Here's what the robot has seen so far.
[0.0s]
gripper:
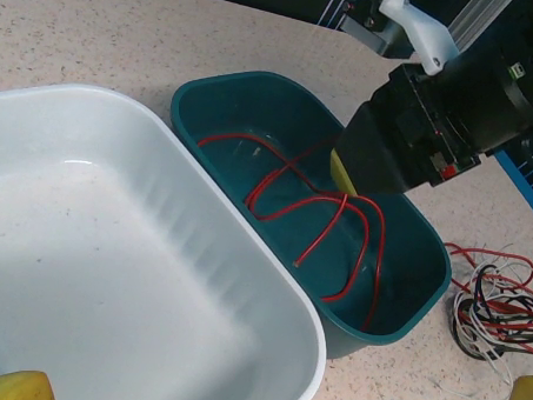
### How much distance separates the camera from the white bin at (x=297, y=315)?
Roughly 27.9 centimetres.

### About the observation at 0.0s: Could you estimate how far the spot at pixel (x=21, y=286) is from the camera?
Roughly 26.8 centimetres.

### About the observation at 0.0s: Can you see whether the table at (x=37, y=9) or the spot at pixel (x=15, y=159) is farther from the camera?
The table at (x=37, y=9).

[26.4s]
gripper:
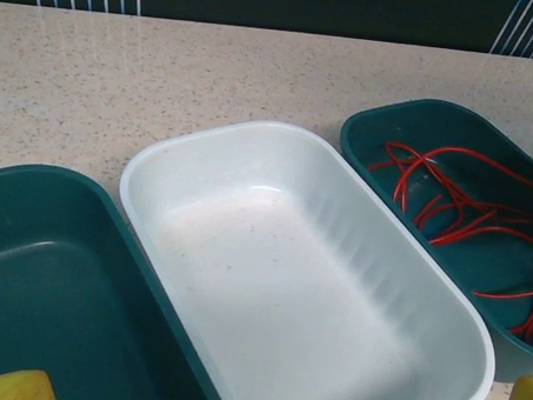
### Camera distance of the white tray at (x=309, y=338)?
Roughly 30.9 centimetres.

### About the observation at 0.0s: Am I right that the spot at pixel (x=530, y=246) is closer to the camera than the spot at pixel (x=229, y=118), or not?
No.

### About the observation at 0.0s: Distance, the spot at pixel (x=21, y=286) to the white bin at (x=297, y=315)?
Roughly 16.5 centimetres.

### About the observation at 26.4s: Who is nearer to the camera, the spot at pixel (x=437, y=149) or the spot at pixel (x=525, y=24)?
The spot at pixel (x=437, y=149).

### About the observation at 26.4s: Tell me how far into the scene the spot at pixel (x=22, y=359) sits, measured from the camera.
Roughly 26.4 centimetres.

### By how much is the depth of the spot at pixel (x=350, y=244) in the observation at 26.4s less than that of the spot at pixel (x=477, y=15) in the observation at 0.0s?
43.7 centimetres.

